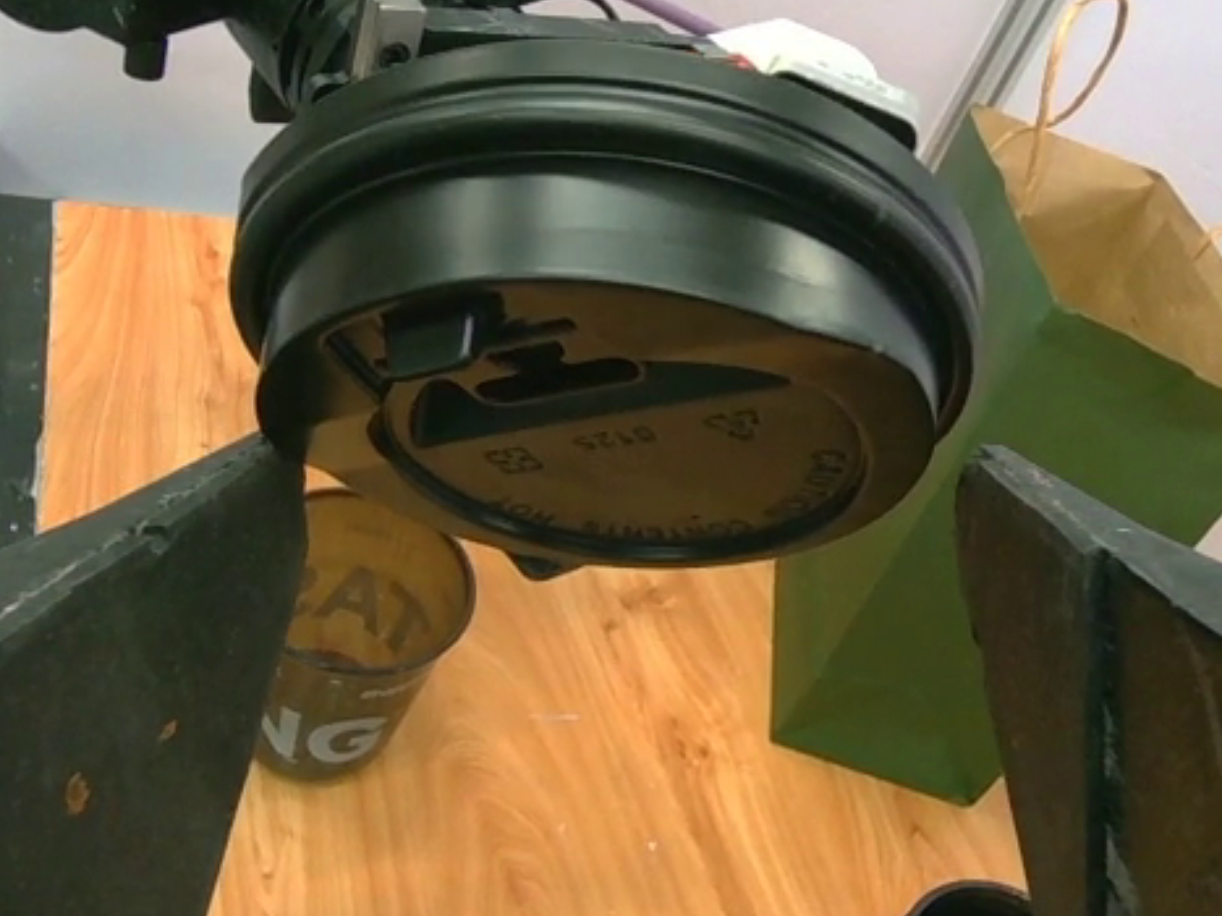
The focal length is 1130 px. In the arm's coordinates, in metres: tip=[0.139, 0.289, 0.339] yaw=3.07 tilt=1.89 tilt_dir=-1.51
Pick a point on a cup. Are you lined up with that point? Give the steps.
Cup: at (388, 587)
Spot straight below the gripper: (629, 461)
Error right in the image ≈ -0.021 m
Error up in the image ≈ 0.230 m, ignoring height (the point only appears below the landing spot because of the viewpoint)
Image right, in the arm's axes = (cos(yaw), sin(yaw)) = (cos(3.07), sin(3.07)) = (-0.997, 0.072)
Image up, in the arm's axes = (-sin(yaw), cos(yaw)) = (-0.072, -0.997)
Move = error right × image right + error up × image up = -0.021 × (-0.997, 0.072) + 0.230 × (-0.072, -0.997) = (0.004, -0.231) m
Goal = tip + move = (0.139, 0.289) + (0.004, -0.231) = (0.143, 0.058) m
Distance to move = √(0.004² + (-0.231)²) = 0.231 m
Lined up (within 0.02 m)? 0.231 ≥ 0.02, so no
